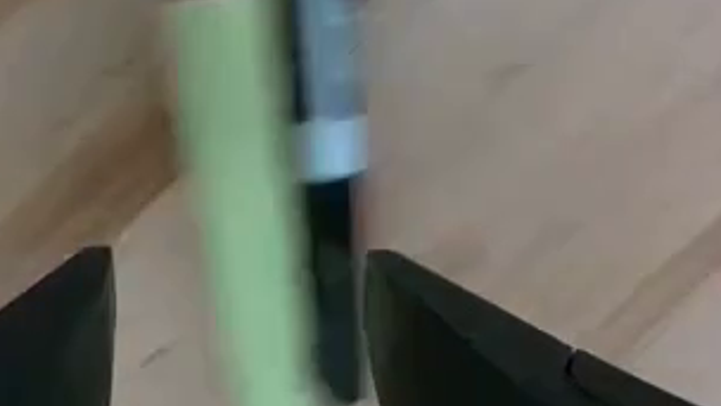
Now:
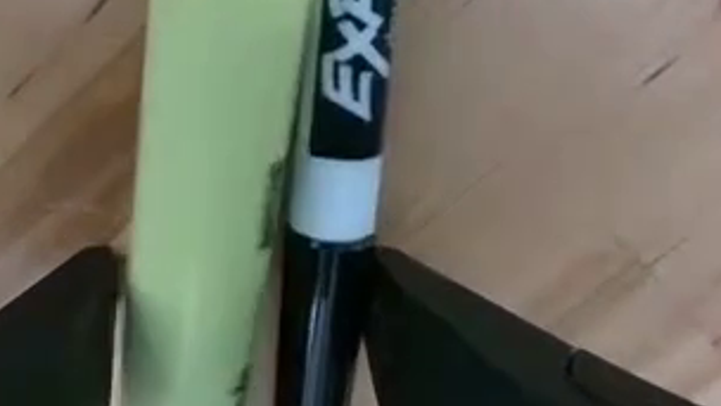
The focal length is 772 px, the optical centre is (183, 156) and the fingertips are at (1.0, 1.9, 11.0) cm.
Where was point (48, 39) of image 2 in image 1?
[82, 91]
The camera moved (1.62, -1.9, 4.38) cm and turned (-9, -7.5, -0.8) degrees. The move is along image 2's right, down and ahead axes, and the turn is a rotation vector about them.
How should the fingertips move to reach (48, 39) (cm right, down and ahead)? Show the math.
In image 1: (82, 91)
Lens distortion: small
Corrected for the turn = (82, 91) rotated by (9, 7.5, 0.8) degrees = (184, -34)
Disparity in x = 184 - 48 = 136 px
Pixels from centre = 184 - 183 = 1 px
Depth = (focal length × move right - pixels from centre × move ahead) / disparity = (772 × 1.62 - 1 × 4.38) / 136 = (1250.64 - 4.38) / 136 = 1246.26 / 136 = 9.2 cm
Right of the camera = (x - centre x) × depth / focal length = (48 - 183) × 9.2 / 772 = -1.6 cm
Down from the camera = (y - centre y) × depth / focal length = (39 - 156) × 9.2 / 772 = -1.4 cm
From the fingertips = (right, down, depth) - fingertips = (-1.6, -1.4, 9.2) - (1.0, 1.9, 11.0) = (-2.6, -3.3, -1.8) cm
Would the fingertips close on that exact spot? no
